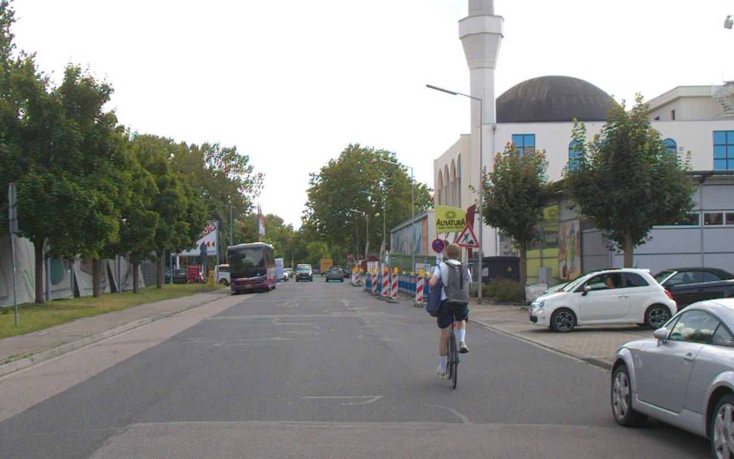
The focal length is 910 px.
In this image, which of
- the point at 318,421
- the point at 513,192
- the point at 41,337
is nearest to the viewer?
the point at 318,421

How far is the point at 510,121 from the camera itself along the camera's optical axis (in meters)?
78.1

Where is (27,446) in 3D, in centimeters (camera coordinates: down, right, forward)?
(193, -317, 830)

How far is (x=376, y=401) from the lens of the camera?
10.7 m

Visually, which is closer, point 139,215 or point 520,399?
point 520,399

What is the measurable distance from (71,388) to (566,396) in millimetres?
6932

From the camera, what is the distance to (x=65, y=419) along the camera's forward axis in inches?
398

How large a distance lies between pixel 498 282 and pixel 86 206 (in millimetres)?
19466

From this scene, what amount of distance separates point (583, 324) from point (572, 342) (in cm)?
327

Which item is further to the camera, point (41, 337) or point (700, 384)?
point (41, 337)

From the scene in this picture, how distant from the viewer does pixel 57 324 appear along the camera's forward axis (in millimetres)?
27170

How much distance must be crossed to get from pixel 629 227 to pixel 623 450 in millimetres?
23769

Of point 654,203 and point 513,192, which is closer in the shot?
point 654,203

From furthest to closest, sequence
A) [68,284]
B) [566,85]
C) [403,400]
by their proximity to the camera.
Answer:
[566,85] > [68,284] > [403,400]

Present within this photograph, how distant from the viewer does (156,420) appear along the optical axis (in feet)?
31.2

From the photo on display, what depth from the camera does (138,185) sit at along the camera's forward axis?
43.8 meters

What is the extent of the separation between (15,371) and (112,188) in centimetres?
1878

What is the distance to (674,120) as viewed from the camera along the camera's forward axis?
7155 centimetres

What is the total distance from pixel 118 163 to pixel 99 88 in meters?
2.88

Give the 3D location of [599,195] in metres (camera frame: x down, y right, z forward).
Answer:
(-1.04, 7.53, 30.00)

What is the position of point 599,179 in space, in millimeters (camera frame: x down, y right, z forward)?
(-1549, 7673, 30531)

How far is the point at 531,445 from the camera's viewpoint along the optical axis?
8.07 meters

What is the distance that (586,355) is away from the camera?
1729 cm
